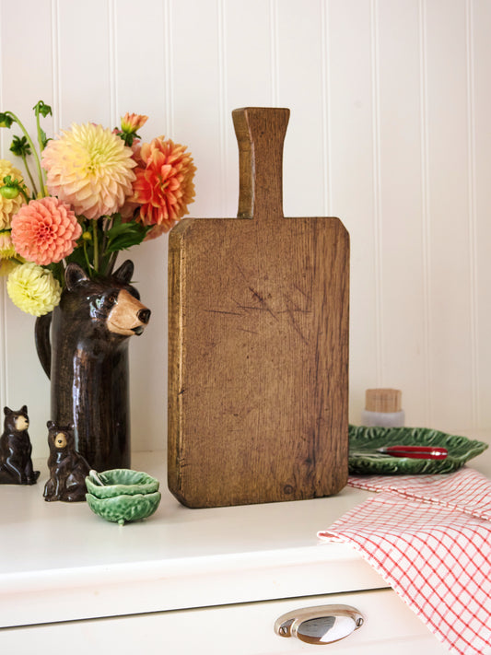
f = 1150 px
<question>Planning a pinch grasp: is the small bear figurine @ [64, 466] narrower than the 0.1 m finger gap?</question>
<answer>Yes.</answer>
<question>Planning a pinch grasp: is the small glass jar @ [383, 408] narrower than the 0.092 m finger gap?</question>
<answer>Yes.</answer>
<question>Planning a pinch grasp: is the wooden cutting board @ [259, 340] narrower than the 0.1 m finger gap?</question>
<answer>No.</answer>
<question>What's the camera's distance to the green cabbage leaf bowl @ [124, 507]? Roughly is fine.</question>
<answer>About 120 cm.</answer>
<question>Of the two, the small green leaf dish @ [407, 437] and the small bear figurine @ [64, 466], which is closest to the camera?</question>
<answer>The small bear figurine.</answer>
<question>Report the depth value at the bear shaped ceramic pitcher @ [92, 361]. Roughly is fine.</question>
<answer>About 133 cm.</answer>
